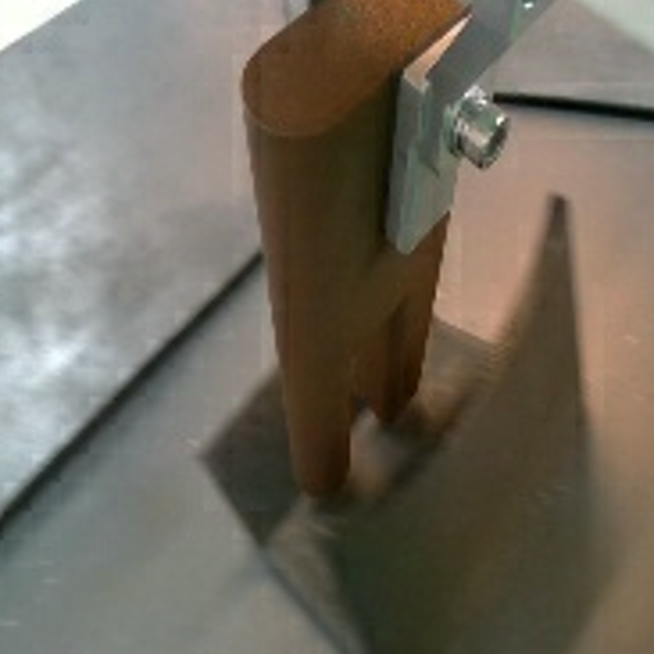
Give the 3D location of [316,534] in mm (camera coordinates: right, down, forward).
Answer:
(-4, 63, 231)

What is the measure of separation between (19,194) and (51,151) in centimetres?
3.0

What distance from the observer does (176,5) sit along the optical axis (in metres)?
0.413

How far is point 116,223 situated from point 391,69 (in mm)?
283

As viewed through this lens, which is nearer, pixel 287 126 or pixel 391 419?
pixel 287 126

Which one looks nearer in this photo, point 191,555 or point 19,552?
point 191,555

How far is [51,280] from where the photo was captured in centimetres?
34.5

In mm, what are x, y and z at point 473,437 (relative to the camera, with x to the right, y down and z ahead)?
(46, 26, 177)

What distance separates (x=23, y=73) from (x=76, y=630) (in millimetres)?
277

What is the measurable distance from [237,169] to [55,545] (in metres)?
0.210

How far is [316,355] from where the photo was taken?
0.174 m

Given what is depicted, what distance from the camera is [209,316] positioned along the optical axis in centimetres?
37.2

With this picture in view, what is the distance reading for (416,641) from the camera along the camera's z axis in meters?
0.179

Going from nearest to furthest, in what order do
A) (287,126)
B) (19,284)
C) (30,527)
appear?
(287,126) < (30,527) < (19,284)

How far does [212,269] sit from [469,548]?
23.5cm

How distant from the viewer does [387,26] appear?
12.9cm

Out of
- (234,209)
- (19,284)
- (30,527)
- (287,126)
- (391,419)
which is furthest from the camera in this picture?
(234,209)

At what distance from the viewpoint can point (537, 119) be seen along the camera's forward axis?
0.376 m

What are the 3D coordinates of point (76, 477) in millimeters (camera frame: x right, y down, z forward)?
(-141, 63, 321)

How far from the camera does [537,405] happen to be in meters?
0.203

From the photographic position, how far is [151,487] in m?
0.293

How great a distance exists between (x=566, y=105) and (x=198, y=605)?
32.2 centimetres

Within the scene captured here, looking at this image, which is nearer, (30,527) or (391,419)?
(391,419)
